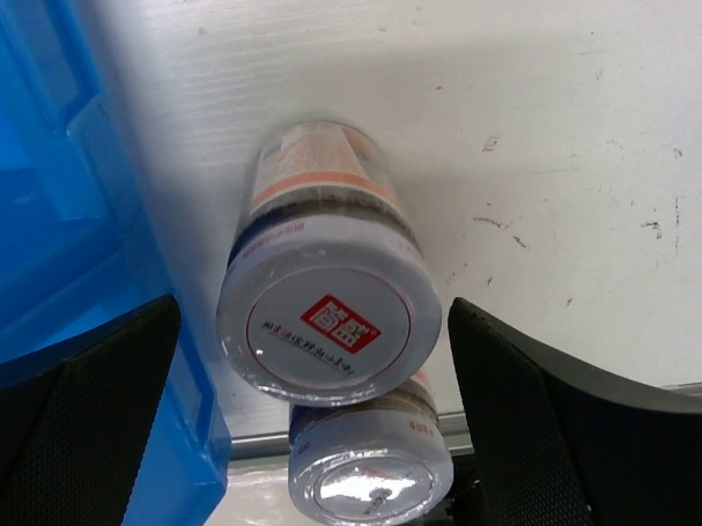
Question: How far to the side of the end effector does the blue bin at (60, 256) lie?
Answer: left: 0.073 metres

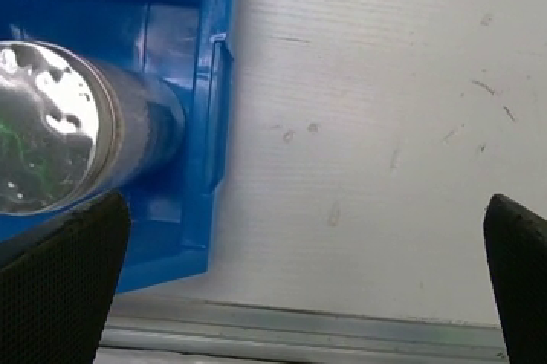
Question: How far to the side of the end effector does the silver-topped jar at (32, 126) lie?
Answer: left: 0.088 metres

